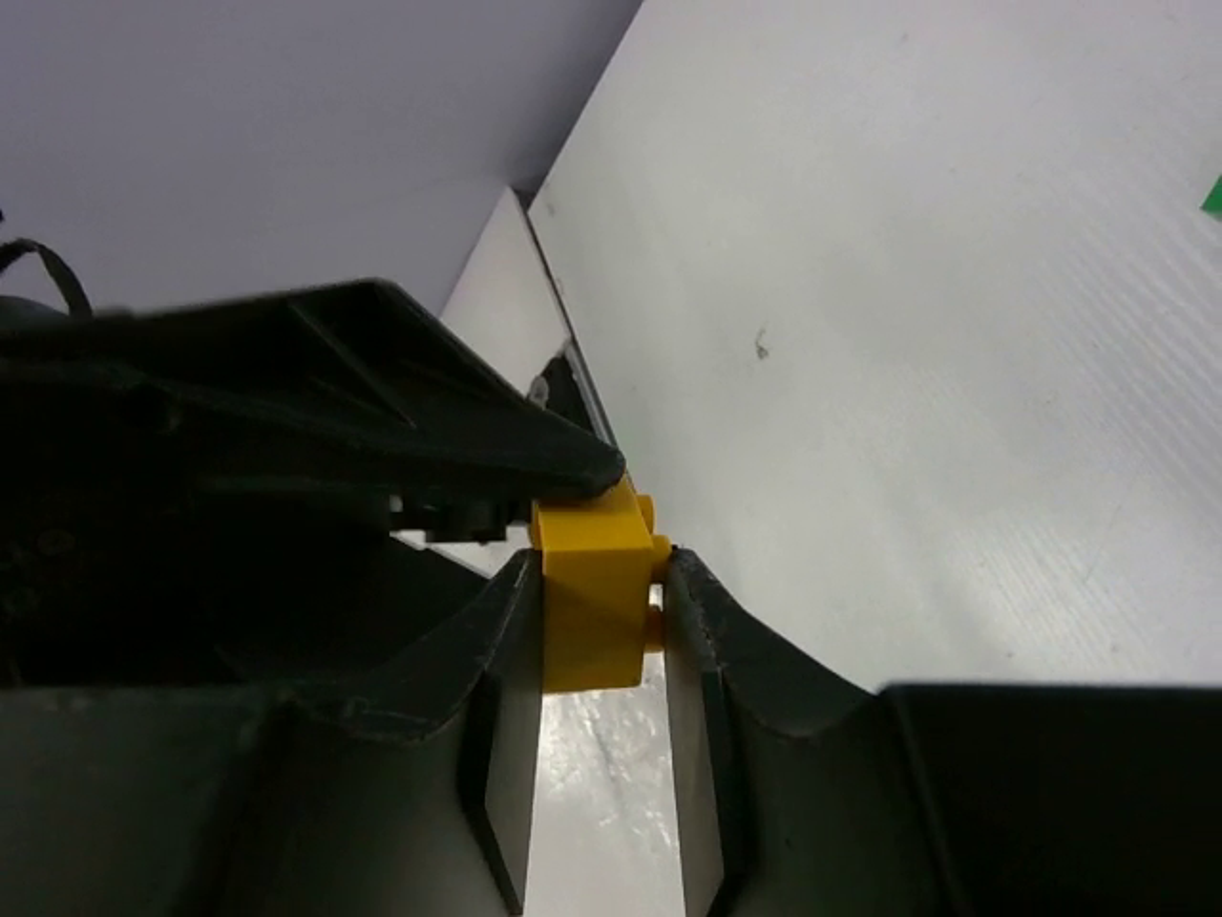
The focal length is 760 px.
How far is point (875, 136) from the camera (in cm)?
36.3
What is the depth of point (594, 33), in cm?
59.3
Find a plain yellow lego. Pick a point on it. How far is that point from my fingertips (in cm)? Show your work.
Where the fingertips would meet: pixel (604, 561), depth ≈ 14.9 cm
Plain yellow lego: pixel (604, 554), depth ≈ 12.8 cm
Ahead = object depth - fingertip depth = 12.8 - 14.9 = -2.1 cm
Right of the fingertips ≈ 0.0 cm
Down from the fingertips ≈ -0.4 cm
Distance = √(ahead² + right² + down²) = √((-2.1)² + 0.0² + (-0.4)²) = 2.1 cm
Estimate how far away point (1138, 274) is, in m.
0.269
